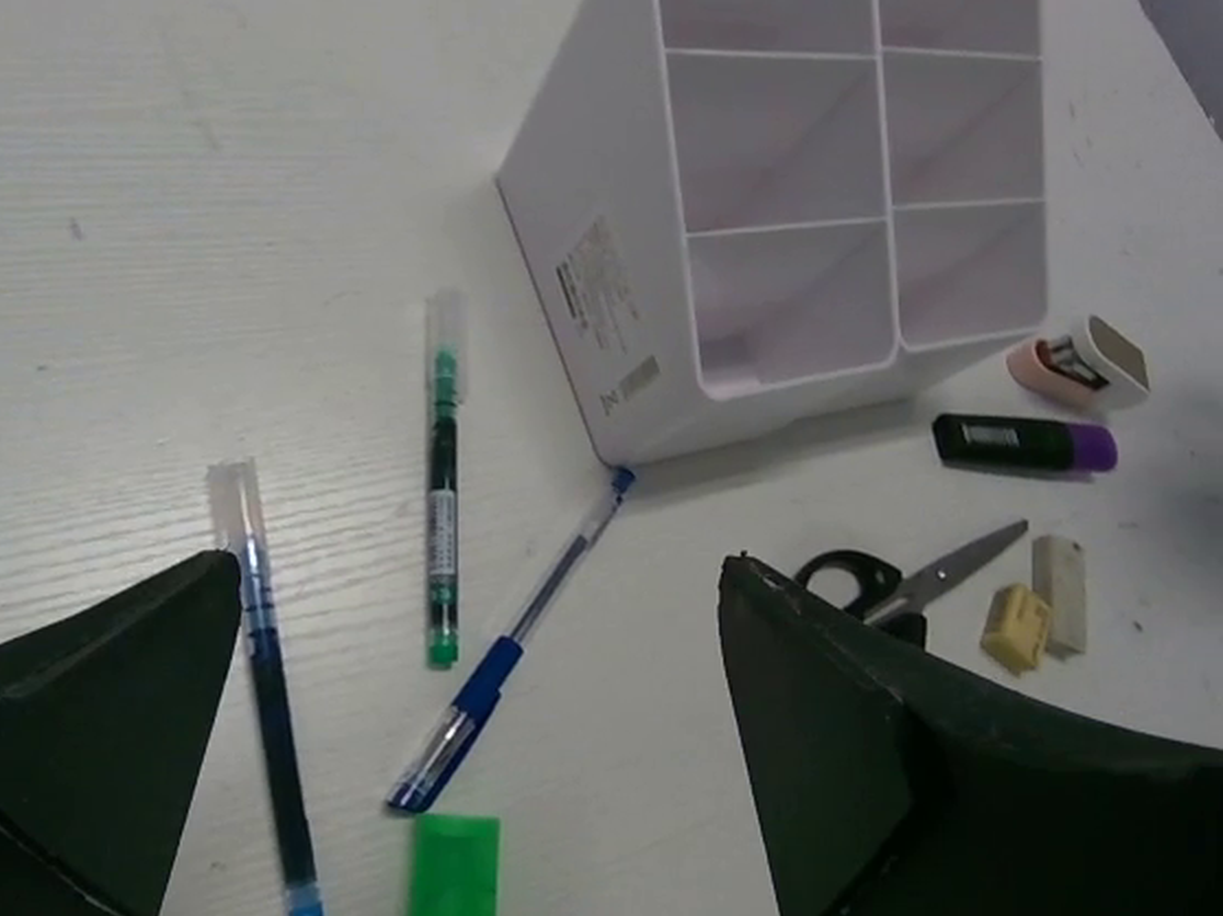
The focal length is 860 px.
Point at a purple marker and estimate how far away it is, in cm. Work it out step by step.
Pixel: (1024, 443)
Edges: (1022, 475), (1026, 420)
Apparent span = √((1026 − 1022)² + (475 − 420)²) = 55 px
Actual span ≈ 2.7 cm
Depth = focal length × actual span ÷ apparent span = 860 × 2.7 ÷ 55 = 42.2 cm
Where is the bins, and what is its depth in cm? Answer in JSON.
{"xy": [579, 270], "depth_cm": 31.9}
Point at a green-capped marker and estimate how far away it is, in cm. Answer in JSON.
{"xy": [452, 895], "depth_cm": 24.9}
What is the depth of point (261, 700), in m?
0.258
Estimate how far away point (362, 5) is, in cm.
37.0
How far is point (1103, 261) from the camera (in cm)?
51.4
